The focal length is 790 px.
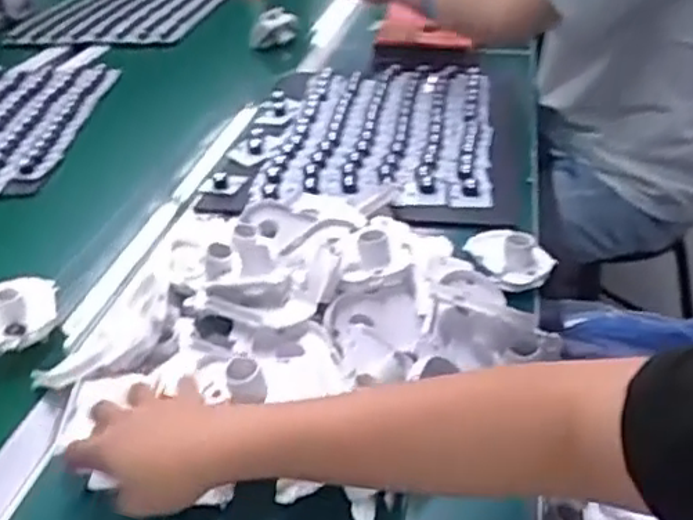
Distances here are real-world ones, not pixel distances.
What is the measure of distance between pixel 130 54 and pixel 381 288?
92.6cm

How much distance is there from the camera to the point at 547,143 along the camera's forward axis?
45.44 inches

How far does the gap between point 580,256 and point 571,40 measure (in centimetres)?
35.5

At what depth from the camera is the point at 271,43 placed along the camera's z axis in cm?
132.0

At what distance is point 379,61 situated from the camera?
3.611 ft

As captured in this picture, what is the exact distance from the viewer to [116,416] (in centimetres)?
48.8

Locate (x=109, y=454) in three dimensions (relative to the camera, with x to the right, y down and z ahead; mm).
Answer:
(-140, 115, 462)

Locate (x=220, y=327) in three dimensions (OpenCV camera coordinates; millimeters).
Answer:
(-106, 56, 659)

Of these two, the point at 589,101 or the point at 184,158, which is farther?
the point at 184,158

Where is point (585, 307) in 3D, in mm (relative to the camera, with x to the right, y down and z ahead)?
(276, 55, 909)

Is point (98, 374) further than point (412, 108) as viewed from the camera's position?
No

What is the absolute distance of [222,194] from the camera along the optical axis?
2.929 feet

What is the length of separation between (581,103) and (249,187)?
501mm

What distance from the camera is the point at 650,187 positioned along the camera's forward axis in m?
1.15

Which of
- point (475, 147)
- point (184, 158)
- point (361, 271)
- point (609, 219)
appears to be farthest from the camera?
point (184, 158)

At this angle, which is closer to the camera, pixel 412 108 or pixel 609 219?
pixel 412 108

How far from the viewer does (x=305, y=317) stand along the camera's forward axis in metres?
0.62

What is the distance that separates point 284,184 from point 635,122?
0.53m

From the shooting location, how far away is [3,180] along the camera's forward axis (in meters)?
0.93

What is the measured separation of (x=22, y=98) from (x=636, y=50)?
0.86 meters

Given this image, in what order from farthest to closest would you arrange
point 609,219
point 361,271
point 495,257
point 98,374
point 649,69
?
point 609,219 > point 649,69 > point 495,257 > point 361,271 > point 98,374

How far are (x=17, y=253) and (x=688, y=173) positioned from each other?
92.2cm

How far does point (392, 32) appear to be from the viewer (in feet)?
3.71
